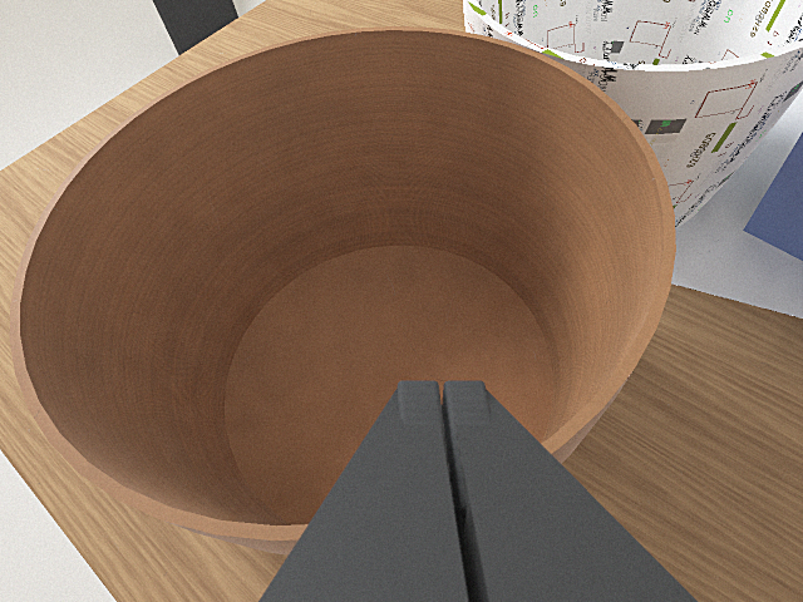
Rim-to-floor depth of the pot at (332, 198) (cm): 11.8 cm
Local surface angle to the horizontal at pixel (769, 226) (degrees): 90°
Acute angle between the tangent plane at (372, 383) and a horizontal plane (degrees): 0°
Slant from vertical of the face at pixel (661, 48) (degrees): 11°
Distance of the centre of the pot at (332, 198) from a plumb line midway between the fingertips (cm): 9.0 cm
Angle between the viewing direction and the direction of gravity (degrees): 35°
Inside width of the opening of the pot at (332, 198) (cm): 19.4 cm
